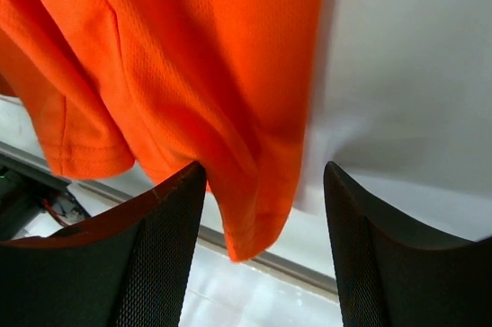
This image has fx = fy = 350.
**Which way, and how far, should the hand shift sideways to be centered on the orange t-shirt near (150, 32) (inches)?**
Left 1.4 inches.

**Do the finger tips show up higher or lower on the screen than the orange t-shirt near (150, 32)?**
Lower.

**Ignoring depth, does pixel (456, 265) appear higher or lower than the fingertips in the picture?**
Lower.

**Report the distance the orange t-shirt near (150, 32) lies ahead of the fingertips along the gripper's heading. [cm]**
Approximately 1.3 centimeters.

